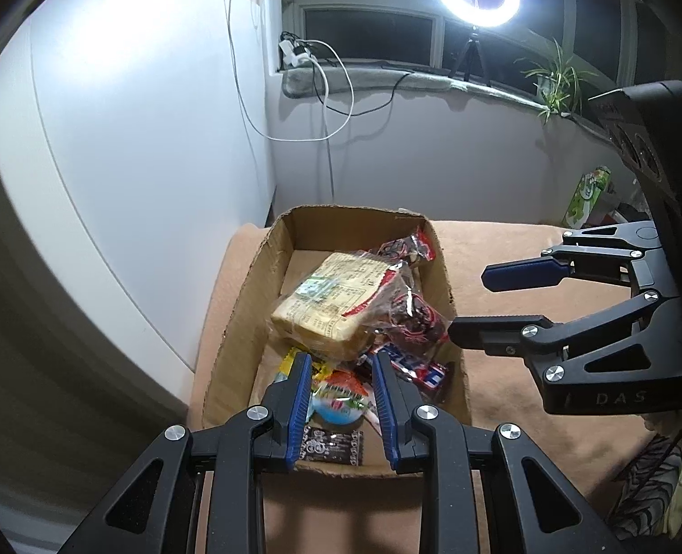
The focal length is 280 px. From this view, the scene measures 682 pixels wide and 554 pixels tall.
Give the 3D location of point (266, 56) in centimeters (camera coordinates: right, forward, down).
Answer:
(-17.8, 49.2, -53.0)

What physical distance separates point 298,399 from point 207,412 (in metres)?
0.11

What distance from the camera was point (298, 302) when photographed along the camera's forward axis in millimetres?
235

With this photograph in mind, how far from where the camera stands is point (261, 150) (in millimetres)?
560

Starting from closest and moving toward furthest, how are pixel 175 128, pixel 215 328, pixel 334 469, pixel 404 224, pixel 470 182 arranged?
pixel 334 469 → pixel 175 128 → pixel 215 328 → pixel 404 224 → pixel 470 182

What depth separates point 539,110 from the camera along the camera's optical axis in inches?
22.30

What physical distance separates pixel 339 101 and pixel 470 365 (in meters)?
0.64

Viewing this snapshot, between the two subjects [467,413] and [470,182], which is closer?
[467,413]

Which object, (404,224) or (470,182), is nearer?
(404,224)

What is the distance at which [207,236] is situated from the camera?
12.04 inches

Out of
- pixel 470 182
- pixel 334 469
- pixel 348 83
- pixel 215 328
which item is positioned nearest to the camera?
pixel 334 469

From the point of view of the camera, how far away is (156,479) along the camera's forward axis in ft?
0.16

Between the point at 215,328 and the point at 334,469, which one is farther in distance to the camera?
the point at 215,328

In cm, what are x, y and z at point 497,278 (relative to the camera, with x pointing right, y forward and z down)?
(10.1, 15.9, 0.0)

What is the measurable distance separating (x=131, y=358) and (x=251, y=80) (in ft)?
1.74

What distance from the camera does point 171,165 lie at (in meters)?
0.21

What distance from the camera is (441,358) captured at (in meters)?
0.20

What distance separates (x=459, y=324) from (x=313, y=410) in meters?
0.13

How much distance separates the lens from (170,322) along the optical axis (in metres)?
0.21

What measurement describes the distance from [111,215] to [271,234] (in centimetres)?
16.5

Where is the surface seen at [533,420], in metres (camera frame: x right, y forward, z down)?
(0.181, 0.187, 0.132)

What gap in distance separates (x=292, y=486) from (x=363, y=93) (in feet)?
2.46

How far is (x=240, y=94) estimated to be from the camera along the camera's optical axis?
37.4 cm
